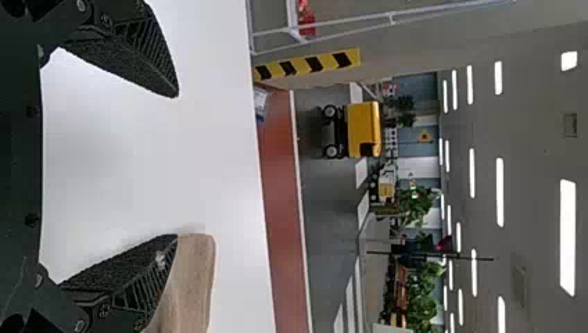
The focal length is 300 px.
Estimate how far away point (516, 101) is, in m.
4.622
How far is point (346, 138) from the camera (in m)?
4.128
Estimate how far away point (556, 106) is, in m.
3.421
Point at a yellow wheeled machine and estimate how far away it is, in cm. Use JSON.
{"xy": [354, 118], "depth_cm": 397.1}
